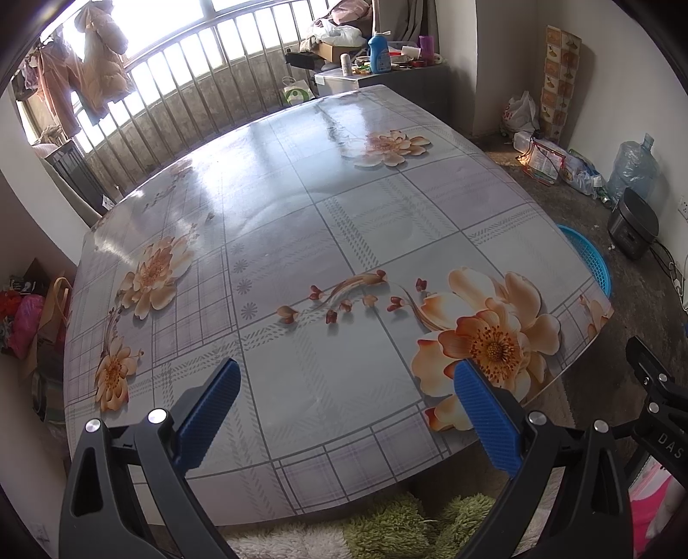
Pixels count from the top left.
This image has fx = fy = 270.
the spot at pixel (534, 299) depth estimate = 159 mm
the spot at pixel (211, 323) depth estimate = 197 mm
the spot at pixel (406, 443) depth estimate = 129 mm
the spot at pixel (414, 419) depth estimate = 135 mm
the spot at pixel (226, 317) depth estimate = 197 mm
